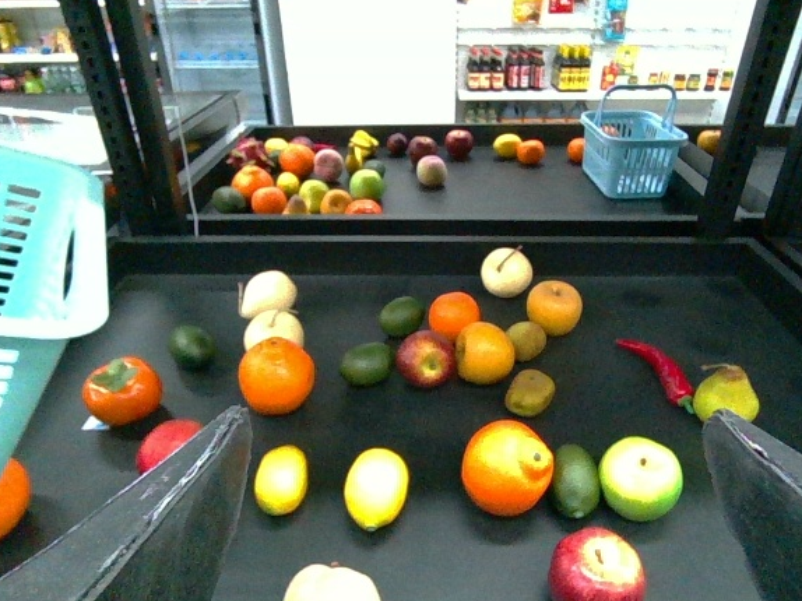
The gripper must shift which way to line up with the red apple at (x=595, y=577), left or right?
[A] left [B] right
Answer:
[B] right
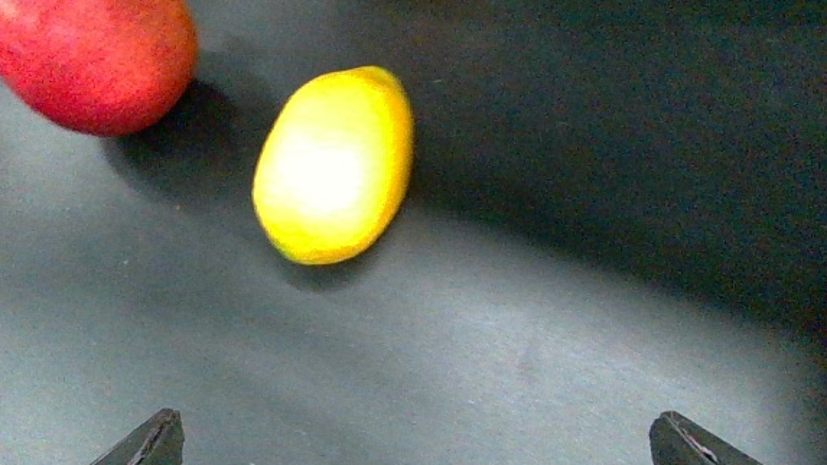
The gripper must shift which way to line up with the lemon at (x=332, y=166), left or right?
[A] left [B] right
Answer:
[A] left
